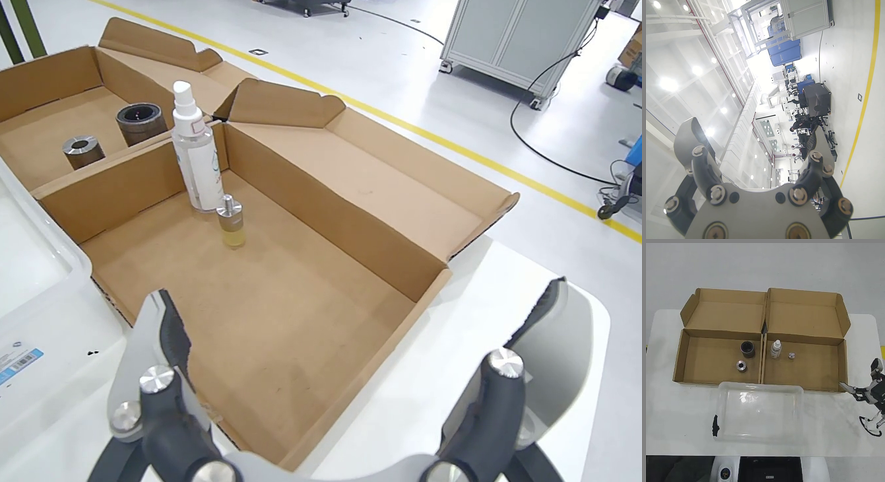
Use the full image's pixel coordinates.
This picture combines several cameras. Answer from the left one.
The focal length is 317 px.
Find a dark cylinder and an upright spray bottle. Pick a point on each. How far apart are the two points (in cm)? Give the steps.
Dark cylinder: pixel (138, 122), depth ≈ 35.6 cm
Upright spray bottle: pixel (195, 151), depth ≈ 31.6 cm
Gap in the image plane ≈ 10.0 cm
Depth gap = 35.6 - 31.6 = 4.0 cm
Distance = sqrt(gap in the image plane^2 + depth gap^2) = sqrt(10.0^2 + 4.0^2) = 10.8 cm
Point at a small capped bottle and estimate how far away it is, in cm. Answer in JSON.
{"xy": [230, 224], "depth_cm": 33.0}
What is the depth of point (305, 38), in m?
2.720
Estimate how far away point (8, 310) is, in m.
0.282
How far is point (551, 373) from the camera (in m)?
0.081
